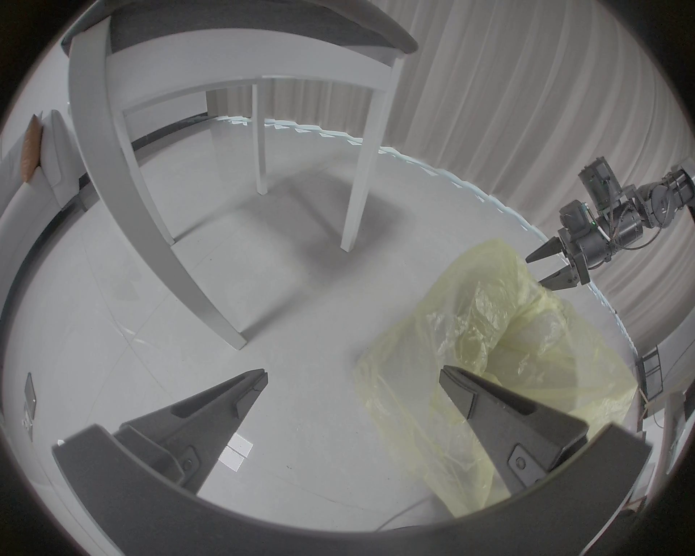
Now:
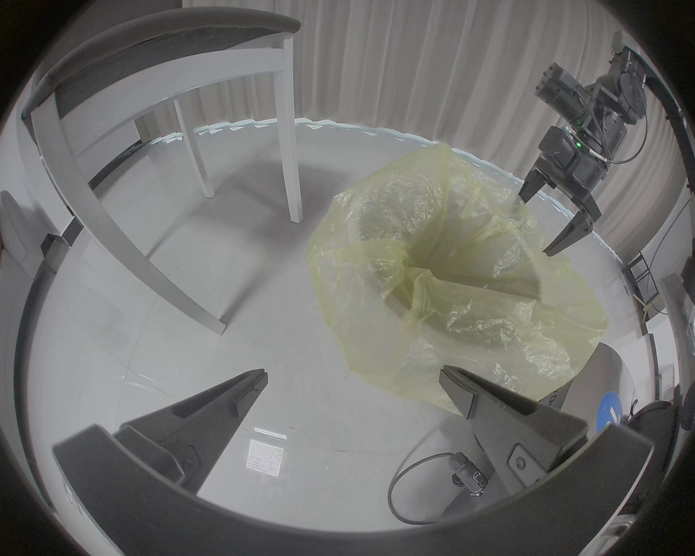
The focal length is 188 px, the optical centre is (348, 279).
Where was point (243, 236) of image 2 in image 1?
[287, 249]
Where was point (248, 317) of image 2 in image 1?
[272, 341]
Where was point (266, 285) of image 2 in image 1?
[299, 311]
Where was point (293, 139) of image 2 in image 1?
[371, 168]
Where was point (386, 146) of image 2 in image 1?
[444, 190]
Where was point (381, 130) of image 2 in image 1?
[441, 172]
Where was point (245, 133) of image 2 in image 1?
[310, 139]
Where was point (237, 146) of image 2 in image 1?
[300, 149]
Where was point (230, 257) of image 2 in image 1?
[269, 267]
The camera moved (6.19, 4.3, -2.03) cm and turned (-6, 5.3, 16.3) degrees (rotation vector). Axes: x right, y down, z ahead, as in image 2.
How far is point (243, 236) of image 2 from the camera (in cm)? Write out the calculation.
Same point in image 1: (287, 249)
Lens distortion: too large to triangulate
Estimated depth ≈ 45.1 cm
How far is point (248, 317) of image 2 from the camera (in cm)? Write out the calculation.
Same point in image 1: (272, 341)
Lens distortion: too large to triangulate
Estimated depth ≈ 34.4 cm
